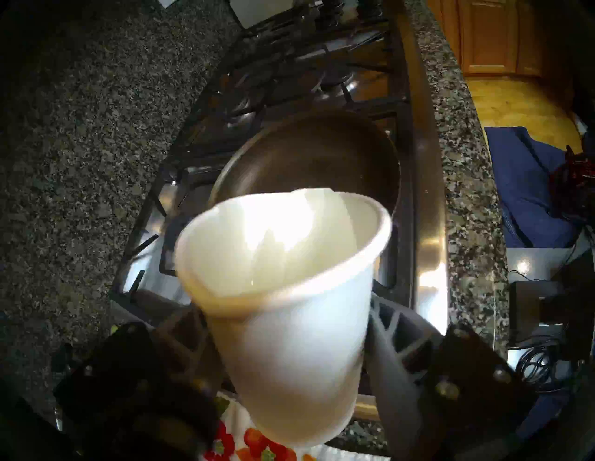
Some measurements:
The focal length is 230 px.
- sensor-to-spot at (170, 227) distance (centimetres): 37.1
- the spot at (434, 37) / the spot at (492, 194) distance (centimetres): 33.4
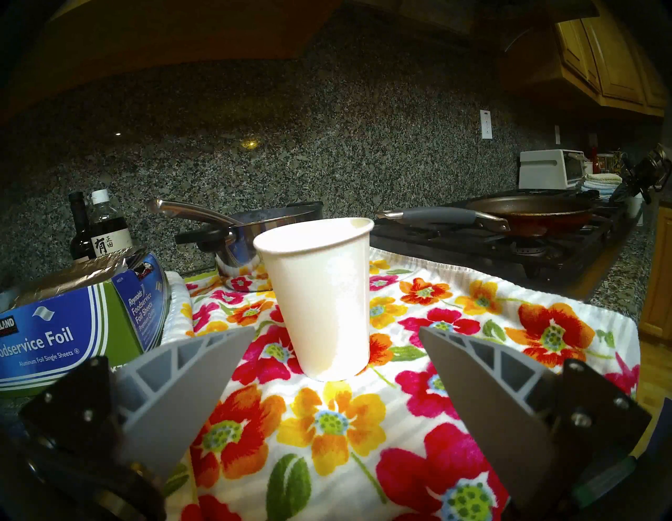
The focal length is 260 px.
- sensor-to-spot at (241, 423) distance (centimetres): 15.3
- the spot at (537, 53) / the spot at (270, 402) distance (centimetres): 135.0
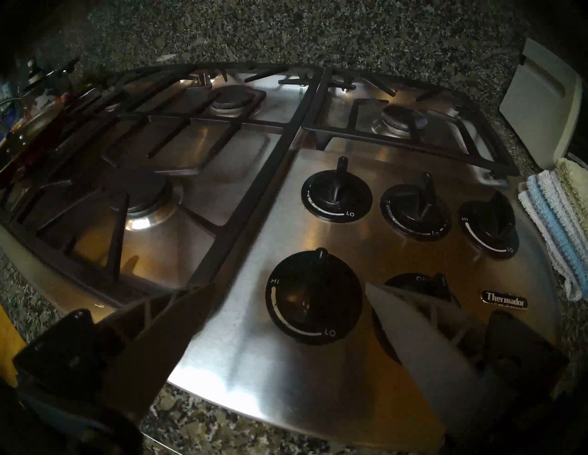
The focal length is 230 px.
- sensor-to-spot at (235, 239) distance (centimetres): 16.3
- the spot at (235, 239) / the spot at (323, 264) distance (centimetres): 6.8
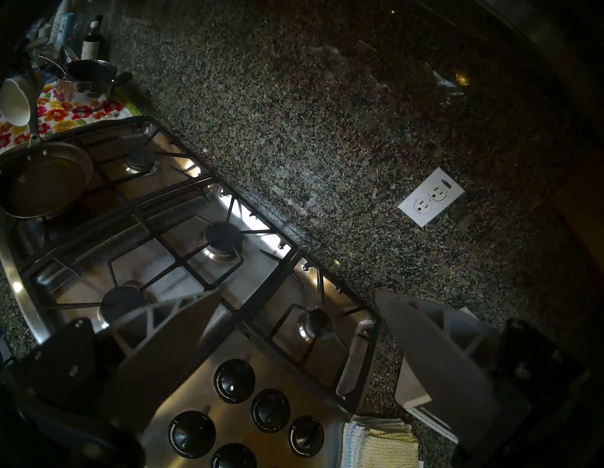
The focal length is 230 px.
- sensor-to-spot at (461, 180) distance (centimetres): 39.5
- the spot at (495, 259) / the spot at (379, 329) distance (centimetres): 29.7
